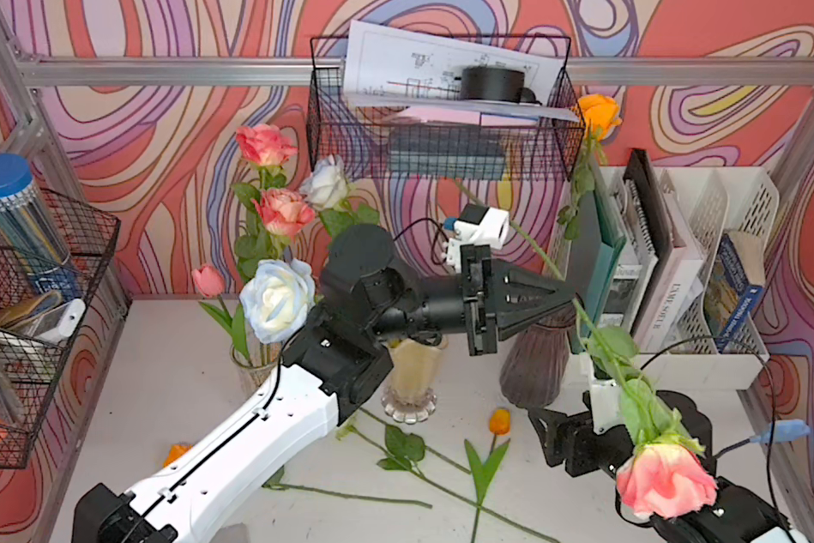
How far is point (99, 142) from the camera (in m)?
1.009
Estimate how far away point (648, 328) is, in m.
0.991
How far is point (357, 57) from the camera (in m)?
0.864
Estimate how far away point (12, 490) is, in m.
0.914
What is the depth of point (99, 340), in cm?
120.2
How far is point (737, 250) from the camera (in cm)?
102.6
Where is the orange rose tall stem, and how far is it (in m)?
(600, 117), 0.876 m
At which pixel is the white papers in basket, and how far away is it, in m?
(385, 67), 0.877 m
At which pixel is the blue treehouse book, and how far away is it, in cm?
(731, 299), 102.7 cm
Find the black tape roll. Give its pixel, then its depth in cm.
(503, 85), 83.7 cm
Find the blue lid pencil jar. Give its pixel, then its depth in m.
(3, 184), 0.715 m
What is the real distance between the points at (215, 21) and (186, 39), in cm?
5.2
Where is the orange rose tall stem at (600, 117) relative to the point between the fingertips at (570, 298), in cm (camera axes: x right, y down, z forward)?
12.4, -27.9, 29.1
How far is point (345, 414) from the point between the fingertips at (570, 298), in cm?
23.5
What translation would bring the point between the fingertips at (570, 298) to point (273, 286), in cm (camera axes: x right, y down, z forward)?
-28.3, -1.6, 3.4
